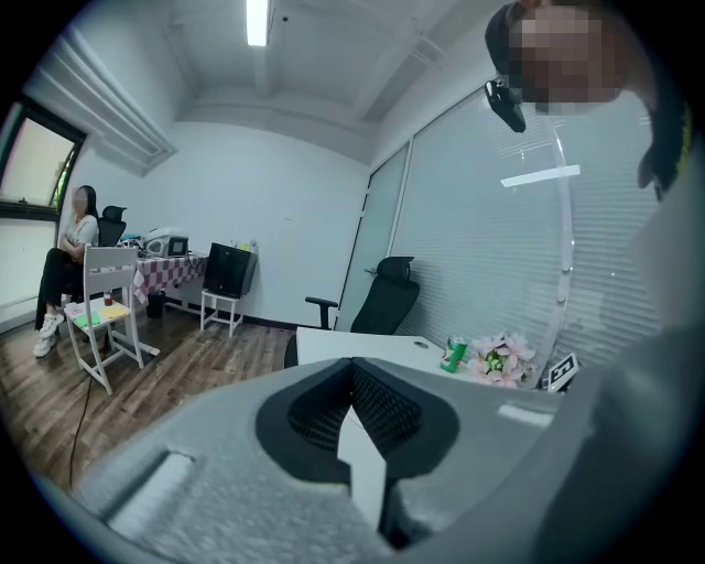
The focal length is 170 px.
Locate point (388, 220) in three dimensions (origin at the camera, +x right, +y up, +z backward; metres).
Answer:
(0.331, 0.529, -1.469)

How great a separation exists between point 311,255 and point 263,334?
3.753 feet

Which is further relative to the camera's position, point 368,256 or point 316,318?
point 316,318

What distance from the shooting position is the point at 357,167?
2.108m

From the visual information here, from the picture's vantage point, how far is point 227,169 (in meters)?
1.565

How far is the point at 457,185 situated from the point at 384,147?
1.595m

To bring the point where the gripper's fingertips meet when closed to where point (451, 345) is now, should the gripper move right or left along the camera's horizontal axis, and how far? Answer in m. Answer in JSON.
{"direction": "right", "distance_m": 0.303}

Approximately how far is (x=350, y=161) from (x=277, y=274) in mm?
1858

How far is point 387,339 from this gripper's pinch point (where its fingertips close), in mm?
608

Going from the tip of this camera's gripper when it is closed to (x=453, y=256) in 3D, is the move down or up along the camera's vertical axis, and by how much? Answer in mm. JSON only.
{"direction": "up", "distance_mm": 167}

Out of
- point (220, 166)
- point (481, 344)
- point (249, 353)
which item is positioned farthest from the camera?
point (220, 166)

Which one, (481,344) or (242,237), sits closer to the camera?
(481,344)

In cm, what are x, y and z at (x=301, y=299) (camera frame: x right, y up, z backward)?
(-67.1, -27.7, -211.8)

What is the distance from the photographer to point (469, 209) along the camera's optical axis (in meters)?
0.706

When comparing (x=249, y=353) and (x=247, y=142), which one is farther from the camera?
(x=247, y=142)

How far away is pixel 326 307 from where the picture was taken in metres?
1.207

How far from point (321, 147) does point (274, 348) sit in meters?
2.600

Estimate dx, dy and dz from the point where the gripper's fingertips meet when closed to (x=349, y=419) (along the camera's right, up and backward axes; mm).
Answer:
(-13, -198, -133)

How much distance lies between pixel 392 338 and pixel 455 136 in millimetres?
1329

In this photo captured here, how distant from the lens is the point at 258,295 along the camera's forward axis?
1.931 m

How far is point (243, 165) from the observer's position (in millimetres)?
1631

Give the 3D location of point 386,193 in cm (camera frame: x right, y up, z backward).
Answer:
(35.2, 88.8, -161.0)

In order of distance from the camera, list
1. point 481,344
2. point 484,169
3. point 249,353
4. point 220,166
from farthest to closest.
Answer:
point 220,166 > point 249,353 > point 484,169 > point 481,344

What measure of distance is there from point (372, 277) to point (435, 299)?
773 millimetres

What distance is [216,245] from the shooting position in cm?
136.7

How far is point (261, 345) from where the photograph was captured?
1565mm

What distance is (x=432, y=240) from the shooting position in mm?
932
